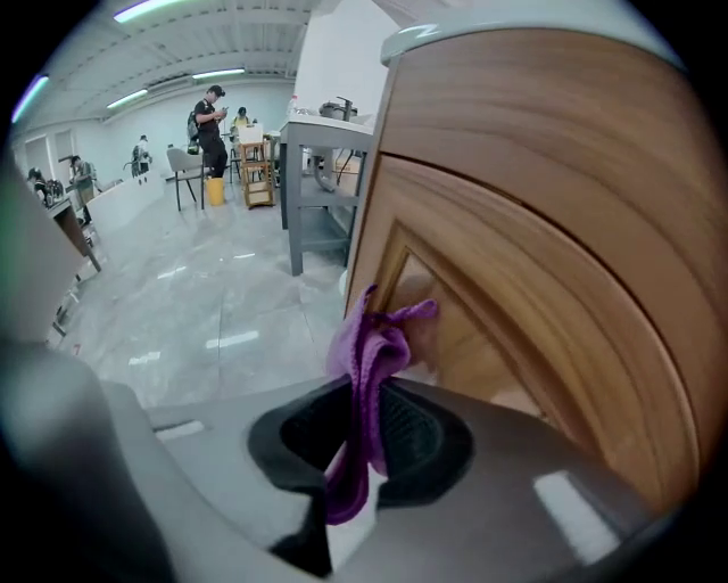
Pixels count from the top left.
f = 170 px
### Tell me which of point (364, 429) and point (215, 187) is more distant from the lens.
point (215, 187)

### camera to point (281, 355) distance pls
656 millimeters

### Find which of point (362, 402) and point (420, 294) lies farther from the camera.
point (420, 294)

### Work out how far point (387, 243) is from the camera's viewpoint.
128 millimeters

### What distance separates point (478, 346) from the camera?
79 millimeters

